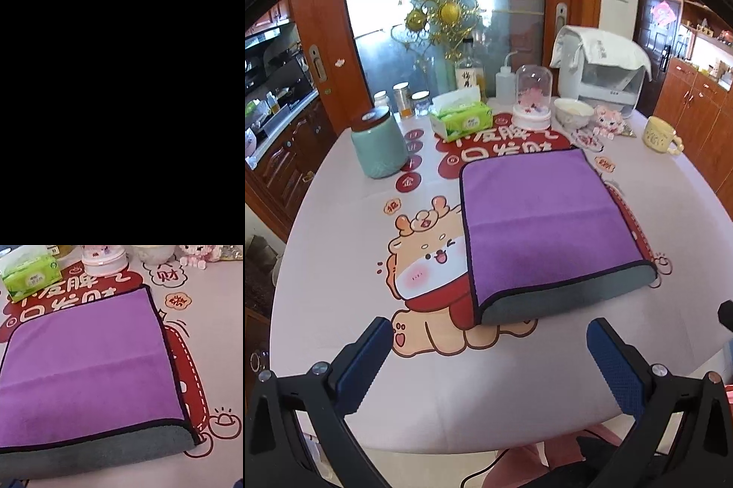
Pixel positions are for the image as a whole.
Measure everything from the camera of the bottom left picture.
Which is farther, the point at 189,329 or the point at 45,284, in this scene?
the point at 45,284

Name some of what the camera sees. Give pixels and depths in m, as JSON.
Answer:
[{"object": "towel", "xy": [87, 373], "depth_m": 0.408}]

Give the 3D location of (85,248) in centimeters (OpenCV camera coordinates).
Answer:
(-8.5, -27.8, 59.4)

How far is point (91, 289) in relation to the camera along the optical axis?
58.1 centimetres

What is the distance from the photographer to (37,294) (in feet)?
2.020

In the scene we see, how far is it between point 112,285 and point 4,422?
1.187 feet

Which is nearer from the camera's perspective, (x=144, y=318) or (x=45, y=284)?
(x=144, y=318)

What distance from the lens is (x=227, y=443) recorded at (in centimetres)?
30.0

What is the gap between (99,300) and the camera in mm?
530

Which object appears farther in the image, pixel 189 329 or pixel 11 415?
pixel 189 329

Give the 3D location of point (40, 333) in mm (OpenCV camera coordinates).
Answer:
(-152, -64, 496)

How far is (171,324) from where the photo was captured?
457mm

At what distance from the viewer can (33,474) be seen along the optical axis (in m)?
0.306

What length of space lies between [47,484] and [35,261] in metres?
0.508

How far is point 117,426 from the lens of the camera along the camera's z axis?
1.112 ft

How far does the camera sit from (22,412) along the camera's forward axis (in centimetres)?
38.1

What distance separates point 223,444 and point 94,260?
18.73 inches

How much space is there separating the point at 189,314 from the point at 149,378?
6.39 inches
